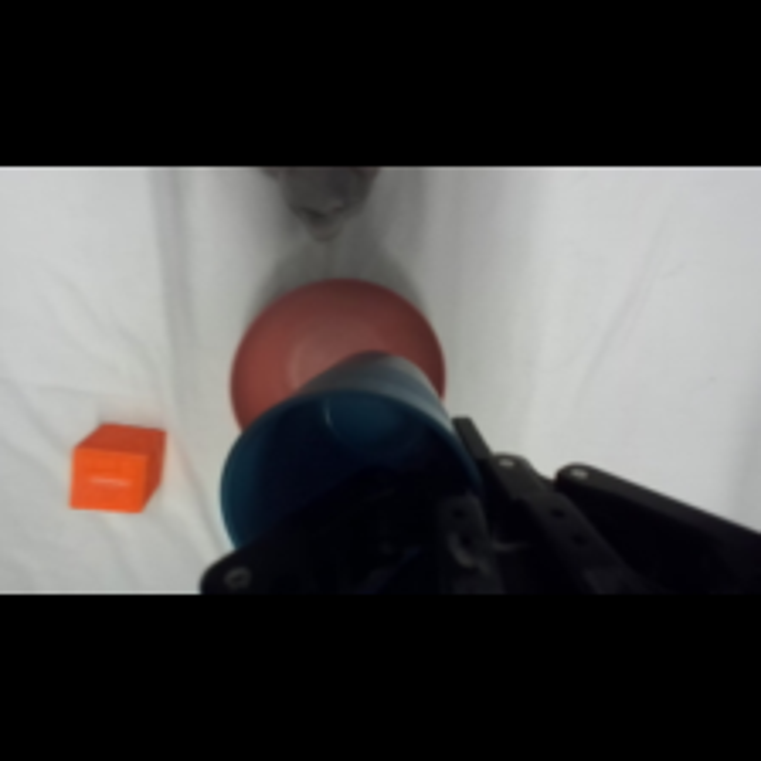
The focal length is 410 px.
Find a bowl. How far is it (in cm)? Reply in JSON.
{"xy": [334, 348], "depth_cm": 37.8}
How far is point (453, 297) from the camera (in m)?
0.386
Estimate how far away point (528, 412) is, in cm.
43.1
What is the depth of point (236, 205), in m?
0.336
